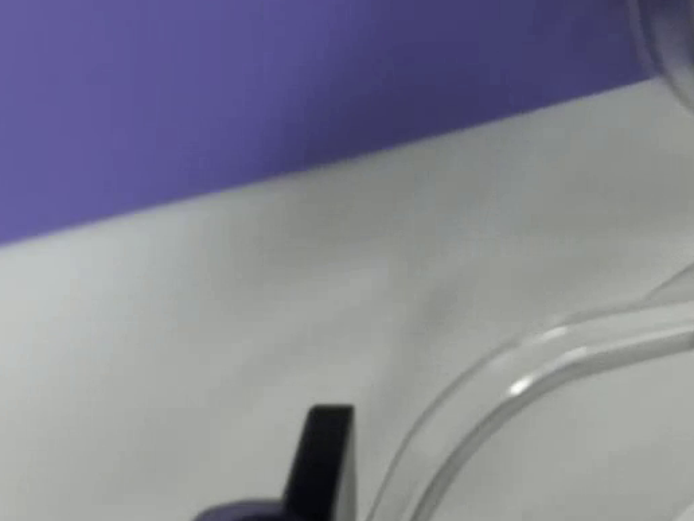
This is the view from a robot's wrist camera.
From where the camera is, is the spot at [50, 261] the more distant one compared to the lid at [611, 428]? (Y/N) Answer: N
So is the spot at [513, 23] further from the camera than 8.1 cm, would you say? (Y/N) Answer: Y
